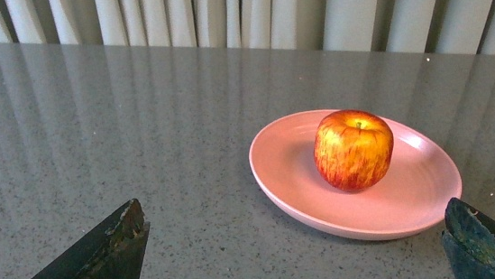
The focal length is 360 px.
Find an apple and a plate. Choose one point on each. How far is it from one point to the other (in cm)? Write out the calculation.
Apple: pixel (355, 140), depth ≈ 30.1 cm
Plate: pixel (407, 203), depth ≈ 32.2 cm
Offset in the image plane ≈ 7.8 cm
Depth offset = 32.2 − 30.1 = 2.1 cm
Straight-line distance = √(offset in the image plane² + depth offset²) = √(7.8² + 2.1²) = 8.1 cm
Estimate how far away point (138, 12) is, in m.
0.701
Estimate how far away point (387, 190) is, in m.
0.338
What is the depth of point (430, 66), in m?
0.664
